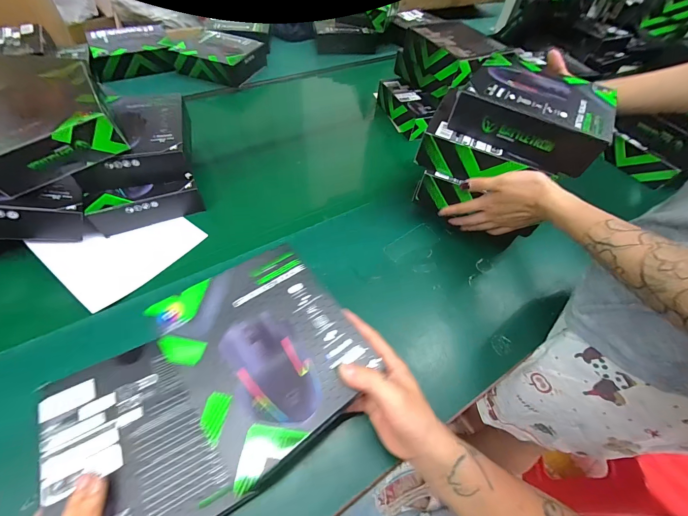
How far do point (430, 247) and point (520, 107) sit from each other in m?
0.229

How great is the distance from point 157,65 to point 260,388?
854mm

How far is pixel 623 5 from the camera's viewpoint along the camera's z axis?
89.7 centimetres

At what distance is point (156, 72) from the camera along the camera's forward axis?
747mm

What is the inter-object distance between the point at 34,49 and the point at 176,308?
2.218 feet

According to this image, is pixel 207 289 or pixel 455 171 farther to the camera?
pixel 455 171

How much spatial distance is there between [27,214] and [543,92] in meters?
0.704

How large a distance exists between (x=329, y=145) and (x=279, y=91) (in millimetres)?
254

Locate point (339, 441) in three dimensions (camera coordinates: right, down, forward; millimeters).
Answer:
(-5, 208, 336)

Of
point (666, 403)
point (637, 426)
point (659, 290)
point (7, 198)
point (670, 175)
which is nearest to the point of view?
point (659, 290)

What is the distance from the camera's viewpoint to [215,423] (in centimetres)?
24.3

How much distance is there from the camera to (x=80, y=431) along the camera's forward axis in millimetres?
279

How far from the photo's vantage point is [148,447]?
280mm

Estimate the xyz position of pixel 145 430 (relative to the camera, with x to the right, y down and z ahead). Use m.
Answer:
(-0.192, 0.167, 0.287)

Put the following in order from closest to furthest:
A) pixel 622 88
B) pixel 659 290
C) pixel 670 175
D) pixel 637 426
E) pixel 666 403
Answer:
pixel 659 290, pixel 666 403, pixel 637 426, pixel 622 88, pixel 670 175

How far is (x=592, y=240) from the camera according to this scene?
287mm

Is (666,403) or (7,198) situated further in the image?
(7,198)

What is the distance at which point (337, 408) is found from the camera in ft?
0.866

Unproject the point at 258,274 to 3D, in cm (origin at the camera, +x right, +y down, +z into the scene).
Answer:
(-9.5, 1.8, 33.0)

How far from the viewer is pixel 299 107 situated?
1128mm

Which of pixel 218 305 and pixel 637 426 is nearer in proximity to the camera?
pixel 218 305

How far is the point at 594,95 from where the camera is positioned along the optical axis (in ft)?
1.287

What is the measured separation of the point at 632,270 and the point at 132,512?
0.467 metres
